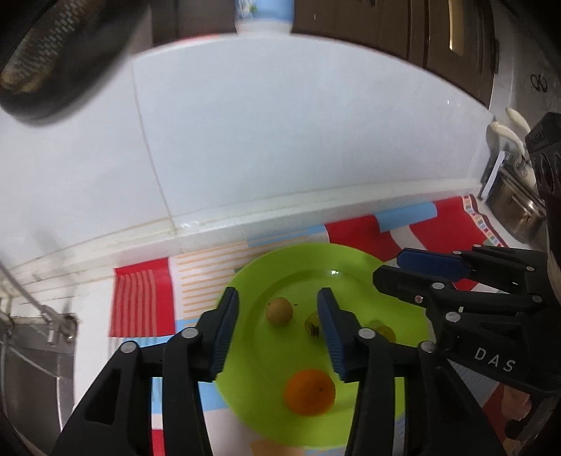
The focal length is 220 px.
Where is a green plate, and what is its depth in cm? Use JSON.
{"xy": [252, 298], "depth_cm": 21.1}
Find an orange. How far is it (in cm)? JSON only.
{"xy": [309, 392], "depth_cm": 12.6}
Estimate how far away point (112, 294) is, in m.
0.201
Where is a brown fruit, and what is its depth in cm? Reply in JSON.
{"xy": [279, 311], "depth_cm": 18.9}
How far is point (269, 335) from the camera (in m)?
0.191
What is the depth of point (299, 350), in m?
0.181
